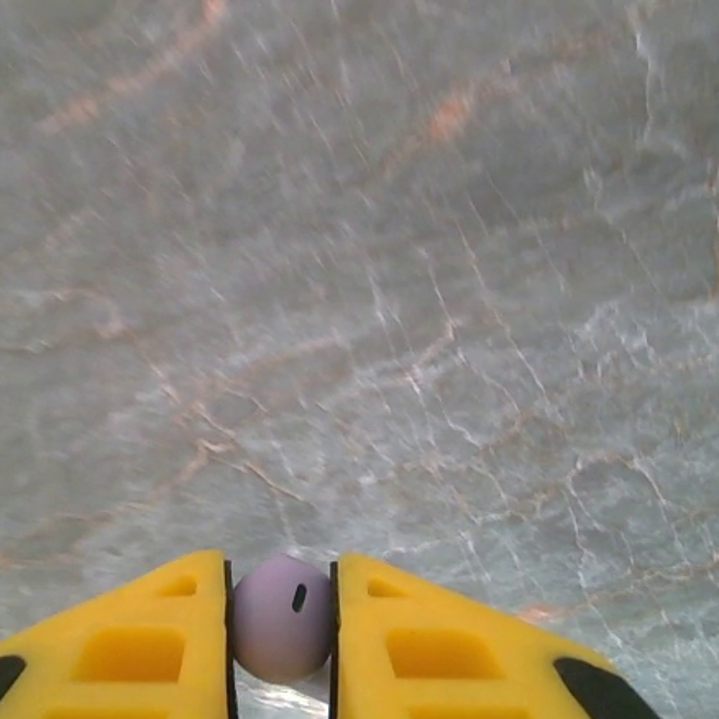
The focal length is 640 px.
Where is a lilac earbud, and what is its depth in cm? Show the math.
Pixel: (283, 601)
Edges: (283, 555), (283, 683)
Span in pixels = 683 − 555 = 128 px
Actual span ≈ 1.7 cm
Distance = focal length × actual span / span in pixels = 640 × 1.7 / 128 = 8.5 cm
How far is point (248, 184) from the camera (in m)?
0.25
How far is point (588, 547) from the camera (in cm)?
19.8
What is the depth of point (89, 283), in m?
0.28
